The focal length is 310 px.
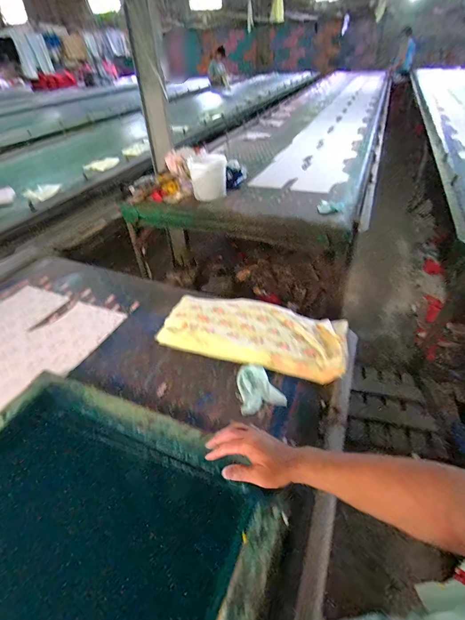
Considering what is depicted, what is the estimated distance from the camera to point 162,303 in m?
1.074

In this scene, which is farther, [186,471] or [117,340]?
[117,340]

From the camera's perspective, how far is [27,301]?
109.0 centimetres

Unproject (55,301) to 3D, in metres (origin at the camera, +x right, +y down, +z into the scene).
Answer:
(-0.603, -0.028, 1.074)

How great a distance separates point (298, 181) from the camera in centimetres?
260.1

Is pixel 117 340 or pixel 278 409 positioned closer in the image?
pixel 278 409

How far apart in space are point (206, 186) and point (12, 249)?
4.247 ft

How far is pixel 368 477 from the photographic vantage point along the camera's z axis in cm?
45.7

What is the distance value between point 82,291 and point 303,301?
187.7 cm

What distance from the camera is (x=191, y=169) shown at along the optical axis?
1.678m

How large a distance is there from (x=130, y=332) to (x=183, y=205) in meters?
0.993

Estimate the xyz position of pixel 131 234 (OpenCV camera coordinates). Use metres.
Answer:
(-0.609, -0.456, 1.893)

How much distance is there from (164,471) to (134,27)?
2344mm

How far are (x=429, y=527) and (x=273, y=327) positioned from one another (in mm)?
605

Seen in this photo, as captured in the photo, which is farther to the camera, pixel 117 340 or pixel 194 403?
pixel 117 340

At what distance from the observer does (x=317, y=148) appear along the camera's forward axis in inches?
101.73

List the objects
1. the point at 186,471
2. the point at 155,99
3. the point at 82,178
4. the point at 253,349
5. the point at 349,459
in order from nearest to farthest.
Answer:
the point at 349,459 → the point at 186,471 → the point at 253,349 → the point at 155,99 → the point at 82,178

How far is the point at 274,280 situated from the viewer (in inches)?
99.26

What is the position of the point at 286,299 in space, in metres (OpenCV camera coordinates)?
(0.448, -0.086, 2.586)

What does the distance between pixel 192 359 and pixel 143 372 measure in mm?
135

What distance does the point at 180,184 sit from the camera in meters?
1.844

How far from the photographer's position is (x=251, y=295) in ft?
8.599

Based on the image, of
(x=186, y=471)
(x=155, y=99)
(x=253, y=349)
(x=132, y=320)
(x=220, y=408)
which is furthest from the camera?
(x=155, y=99)
